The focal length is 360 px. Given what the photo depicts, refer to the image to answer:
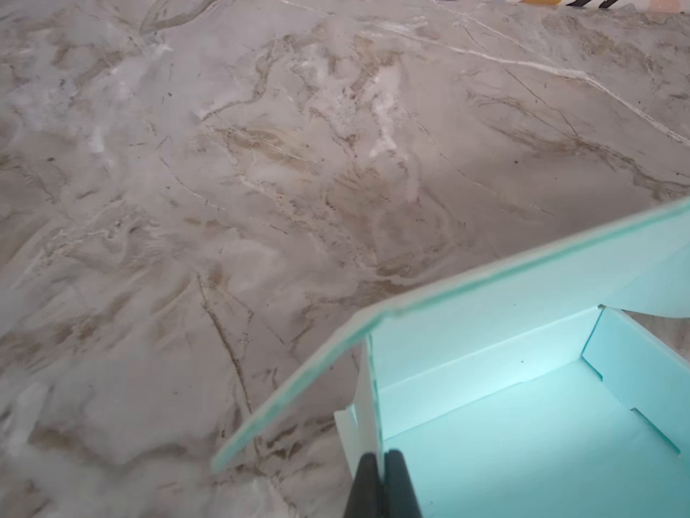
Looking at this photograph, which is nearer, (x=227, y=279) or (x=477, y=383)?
(x=477, y=383)

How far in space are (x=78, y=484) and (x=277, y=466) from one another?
8.7 cm

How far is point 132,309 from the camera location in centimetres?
21.5

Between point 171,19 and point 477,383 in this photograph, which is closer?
point 477,383

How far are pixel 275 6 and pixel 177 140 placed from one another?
17.4 cm

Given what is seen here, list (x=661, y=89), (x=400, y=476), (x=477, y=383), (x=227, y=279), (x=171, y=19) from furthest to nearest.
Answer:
(x=661, y=89)
(x=171, y=19)
(x=227, y=279)
(x=477, y=383)
(x=400, y=476)

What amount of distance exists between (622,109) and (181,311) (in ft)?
1.373

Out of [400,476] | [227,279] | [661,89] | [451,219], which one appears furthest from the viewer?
[661,89]

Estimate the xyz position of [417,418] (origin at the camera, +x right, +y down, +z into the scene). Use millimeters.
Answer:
(39, 80, 191)

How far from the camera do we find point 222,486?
0.179 meters

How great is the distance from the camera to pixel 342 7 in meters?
0.368

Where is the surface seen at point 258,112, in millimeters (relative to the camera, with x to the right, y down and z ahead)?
(-65, -105, 292)

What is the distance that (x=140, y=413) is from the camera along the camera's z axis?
0.191 m

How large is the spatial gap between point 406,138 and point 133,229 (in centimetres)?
20.1

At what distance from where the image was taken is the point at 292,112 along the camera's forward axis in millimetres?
295

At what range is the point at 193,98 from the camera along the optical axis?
29.2cm

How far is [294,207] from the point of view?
0.254 metres

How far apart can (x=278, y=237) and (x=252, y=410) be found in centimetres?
9.9

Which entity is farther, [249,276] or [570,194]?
[570,194]

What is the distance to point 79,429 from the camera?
0.613ft

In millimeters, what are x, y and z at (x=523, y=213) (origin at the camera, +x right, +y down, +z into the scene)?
(138, -32, 268)

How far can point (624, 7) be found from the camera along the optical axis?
464 mm

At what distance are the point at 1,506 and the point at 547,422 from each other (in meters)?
0.261
